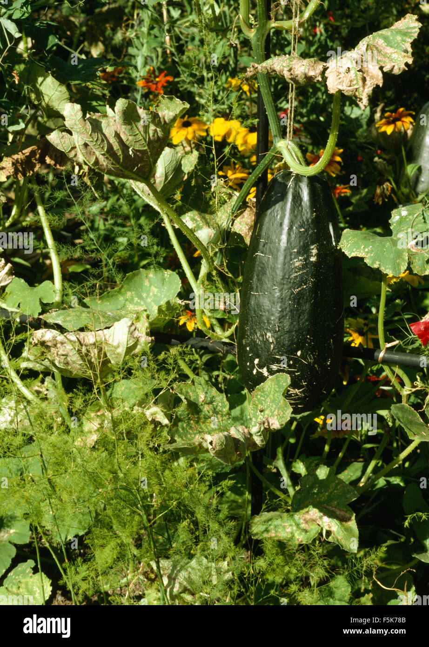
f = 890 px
Operator: I want to know how far the curved stalk near (x=51, y=250) is from the point at (x=318, y=387). I need it in m. Just the number.
Robot: 0.58
Operator: camera to the green stalk near (x=180, y=254) distance pls
I need it in m. Just the number.
Robot: 1.45
Operator: Camera distance of the marrow fruit near (x=293, y=292) (m)? Just the number.
Robot: 1.25
Operator: Depth of the mildewed leaf near (x=119, y=136) from the viewer (m)? Just the number.
Robot: 1.25
Operator: What depth would a depth sensor at the camera report for the curved stalk near (x=51, y=250) (m)? Just the number.
Robot: 1.60
Operator: I'd like the distance from the camera to the thick green stem near (x=382, y=345). I need it in m. Just the number.
Robot: 1.35
